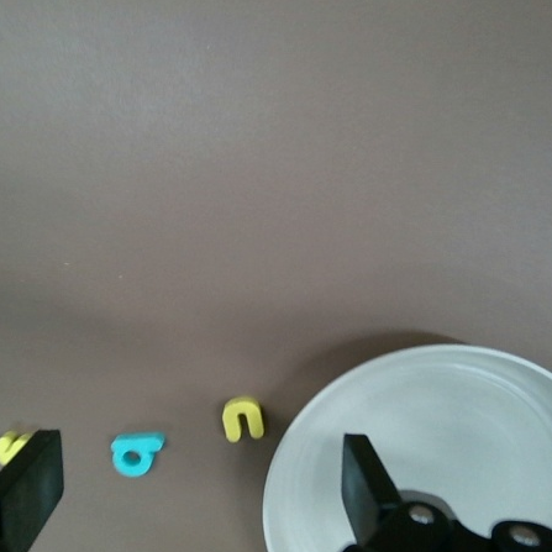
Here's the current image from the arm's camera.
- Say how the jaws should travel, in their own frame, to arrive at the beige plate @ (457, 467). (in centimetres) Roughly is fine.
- Move the gripper 14 centimetres to the right, 7 centimetres down and 11 centimetres forward.
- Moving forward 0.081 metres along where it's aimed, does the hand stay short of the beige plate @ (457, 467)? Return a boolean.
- True
